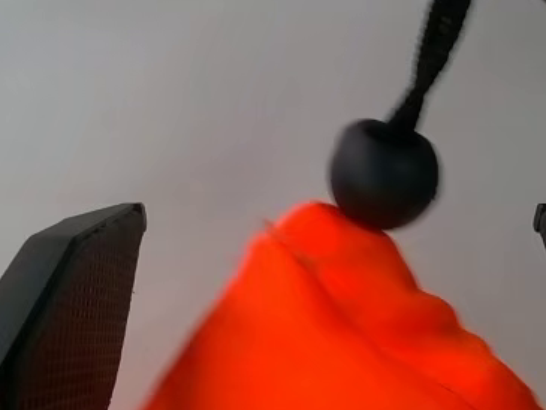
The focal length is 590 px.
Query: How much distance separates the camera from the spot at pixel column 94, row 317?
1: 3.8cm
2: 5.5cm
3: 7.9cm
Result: 3: 7.9cm
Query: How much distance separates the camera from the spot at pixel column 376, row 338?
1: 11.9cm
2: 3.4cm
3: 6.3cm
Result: 1: 11.9cm
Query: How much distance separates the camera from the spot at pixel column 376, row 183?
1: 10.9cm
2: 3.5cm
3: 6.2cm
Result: 1: 10.9cm
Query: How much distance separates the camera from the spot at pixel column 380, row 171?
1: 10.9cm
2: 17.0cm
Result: 1: 10.9cm
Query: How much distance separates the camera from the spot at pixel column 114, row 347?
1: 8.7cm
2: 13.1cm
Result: 1: 8.7cm
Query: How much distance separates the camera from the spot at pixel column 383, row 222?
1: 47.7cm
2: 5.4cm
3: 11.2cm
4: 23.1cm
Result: 3: 11.2cm
